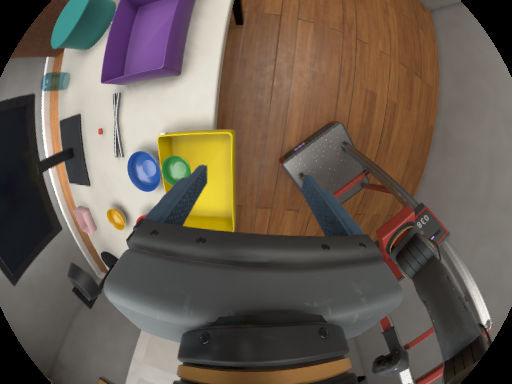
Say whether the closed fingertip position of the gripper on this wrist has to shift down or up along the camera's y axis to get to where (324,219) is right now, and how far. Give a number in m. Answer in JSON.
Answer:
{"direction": "down", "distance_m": 0.041}

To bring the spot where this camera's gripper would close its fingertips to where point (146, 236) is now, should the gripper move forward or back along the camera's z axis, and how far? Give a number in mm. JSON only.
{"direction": "back", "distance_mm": 142}

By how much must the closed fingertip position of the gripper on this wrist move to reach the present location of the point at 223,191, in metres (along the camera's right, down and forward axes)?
(-0.112, 0.015, 0.367)

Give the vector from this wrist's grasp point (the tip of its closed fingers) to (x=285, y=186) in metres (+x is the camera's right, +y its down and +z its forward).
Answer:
(0.247, -0.029, 1.189)

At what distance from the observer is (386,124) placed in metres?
1.129

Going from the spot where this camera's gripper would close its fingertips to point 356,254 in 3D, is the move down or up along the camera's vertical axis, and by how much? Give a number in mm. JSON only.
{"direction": "down", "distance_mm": 48}

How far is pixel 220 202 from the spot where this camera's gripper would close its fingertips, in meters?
0.410

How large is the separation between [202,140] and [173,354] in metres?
2.634

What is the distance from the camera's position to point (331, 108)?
3.631 ft

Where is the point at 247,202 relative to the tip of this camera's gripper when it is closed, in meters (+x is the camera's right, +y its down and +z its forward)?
(-0.073, 0.108, 1.253)

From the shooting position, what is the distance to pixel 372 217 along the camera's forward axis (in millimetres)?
1572

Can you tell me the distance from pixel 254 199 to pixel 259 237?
1.372 m

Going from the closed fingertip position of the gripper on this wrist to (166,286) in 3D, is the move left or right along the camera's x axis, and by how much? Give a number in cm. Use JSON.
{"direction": "left", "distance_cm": 3.0}

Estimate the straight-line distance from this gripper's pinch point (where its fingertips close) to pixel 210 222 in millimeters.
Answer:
430

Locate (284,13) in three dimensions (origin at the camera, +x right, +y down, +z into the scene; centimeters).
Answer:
(21.7, -135.8, 75.3)

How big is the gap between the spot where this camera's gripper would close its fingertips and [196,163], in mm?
384

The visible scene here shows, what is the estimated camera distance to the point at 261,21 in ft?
2.613

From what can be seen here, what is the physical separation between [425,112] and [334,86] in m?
1.236

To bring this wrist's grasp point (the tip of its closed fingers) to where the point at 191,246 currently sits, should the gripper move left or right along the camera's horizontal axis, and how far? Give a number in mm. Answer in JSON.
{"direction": "left", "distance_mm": 27}

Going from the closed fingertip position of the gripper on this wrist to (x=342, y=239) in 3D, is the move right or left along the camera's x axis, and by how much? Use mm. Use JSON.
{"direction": "right", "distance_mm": 47}
